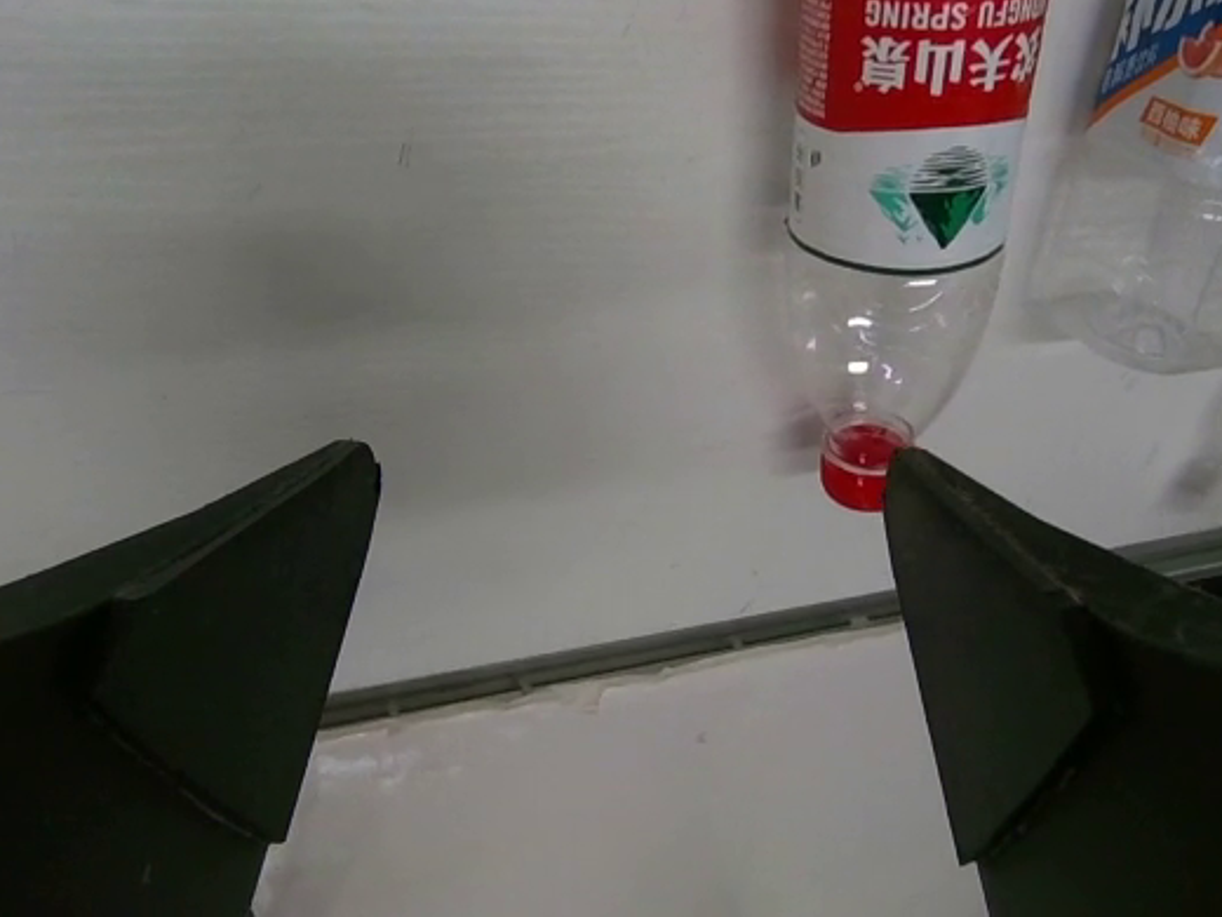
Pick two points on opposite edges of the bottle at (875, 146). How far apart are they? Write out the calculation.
Real span ≈ 5.8 cm
Opposite edges: (794, 144), (1017, 150)
Apparent span = √((1017 - 794)² + (150 - 144)²) = 223 px
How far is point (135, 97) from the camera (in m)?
0.221
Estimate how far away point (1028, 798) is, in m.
0.090
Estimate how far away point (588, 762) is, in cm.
39.8
